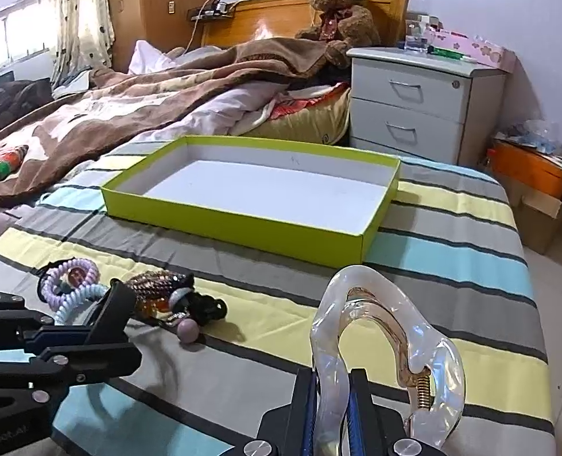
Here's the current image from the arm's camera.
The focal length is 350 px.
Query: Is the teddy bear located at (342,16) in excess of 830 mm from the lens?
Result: Yes.
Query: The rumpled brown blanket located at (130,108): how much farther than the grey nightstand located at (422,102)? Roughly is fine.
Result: Along the optical axis, the rumpled brown blanket located at (130,108) lies beyond the grey nightstand located at (422,102) by 165 mm.
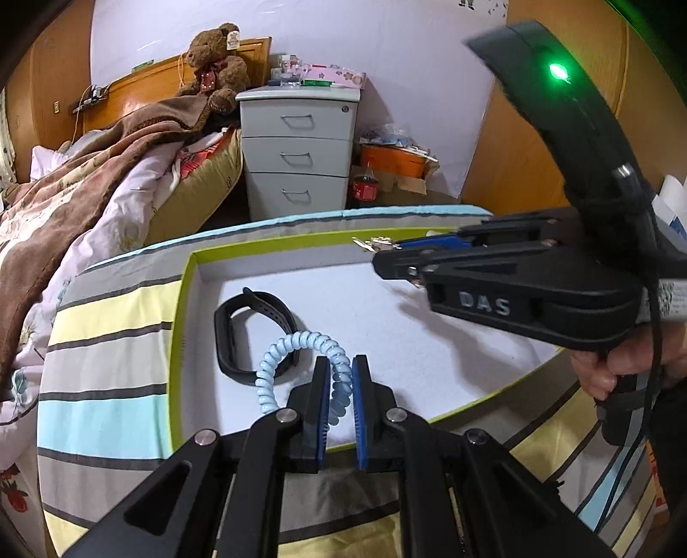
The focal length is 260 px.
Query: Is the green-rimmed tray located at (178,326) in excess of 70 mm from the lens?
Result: Yes.
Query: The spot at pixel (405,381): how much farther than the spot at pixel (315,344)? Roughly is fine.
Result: Along the optical axis, the spot at pixel (405,381) lies beyond the spot at pixel (315,344) by 35 mm.
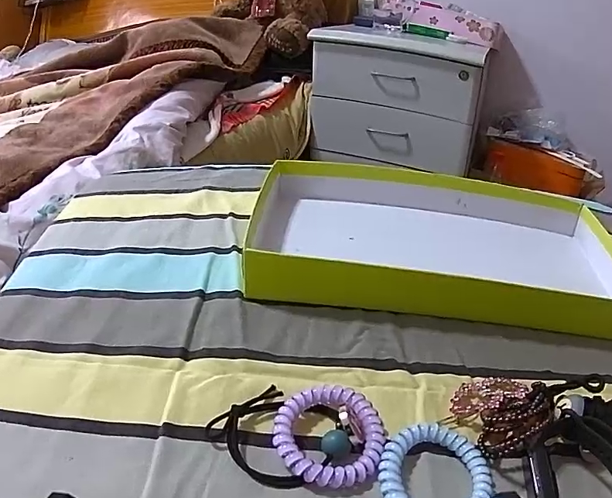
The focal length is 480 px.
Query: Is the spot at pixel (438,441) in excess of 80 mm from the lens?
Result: Yes.
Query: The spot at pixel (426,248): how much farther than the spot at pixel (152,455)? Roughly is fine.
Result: Along the optical axis, the spot at pixel (426,248) lies beyond the spot at pixel (152,455) by 159 mm.
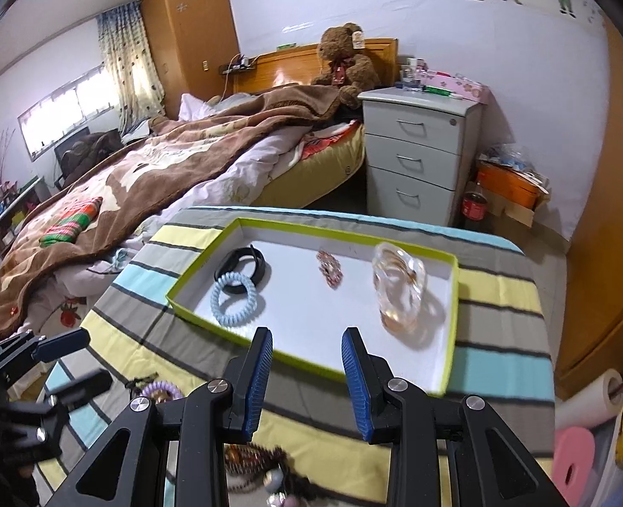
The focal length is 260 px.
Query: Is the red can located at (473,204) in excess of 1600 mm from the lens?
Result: No.
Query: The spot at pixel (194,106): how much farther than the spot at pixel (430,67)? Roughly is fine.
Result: Along the optical axis, the spot at pixel (194,106) lies beyond the spot at pixel (430,67) by 692 mm.
